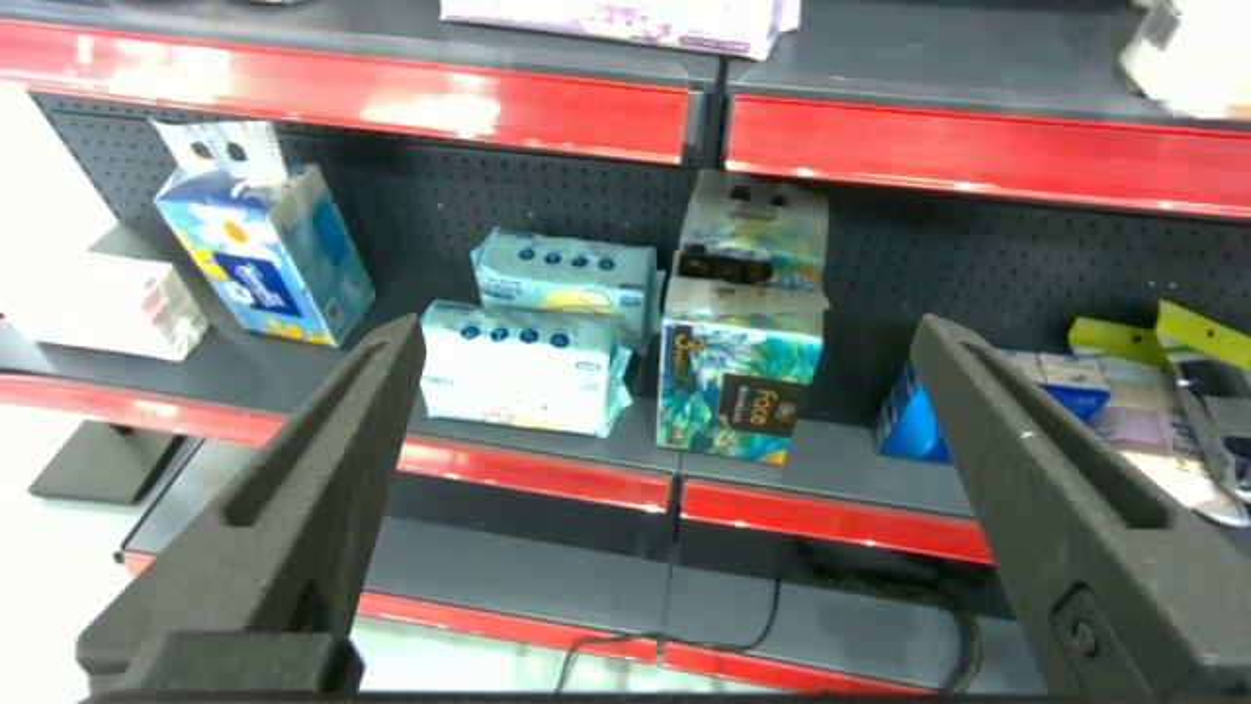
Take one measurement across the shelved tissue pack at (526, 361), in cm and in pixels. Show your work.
Real size ≈ 11.7 cm
Edge pixels: (519, 426), (532, 311)
Size in the image = sqrt((532 - 519)^2 + (426 - 311)^2) = 116 px
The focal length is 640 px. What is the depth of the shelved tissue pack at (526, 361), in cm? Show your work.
Distance = focal length * real size / size in the image = 640 * 11.7 / 116 = 64.6 cm
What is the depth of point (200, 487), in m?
1.076
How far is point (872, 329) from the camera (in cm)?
77.9
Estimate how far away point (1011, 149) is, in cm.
33.0
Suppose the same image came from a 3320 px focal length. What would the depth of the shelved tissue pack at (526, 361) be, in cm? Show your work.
Distance = focal length * real size / size in the image = 3320 * 11.7 / 116 = 334.9 cm
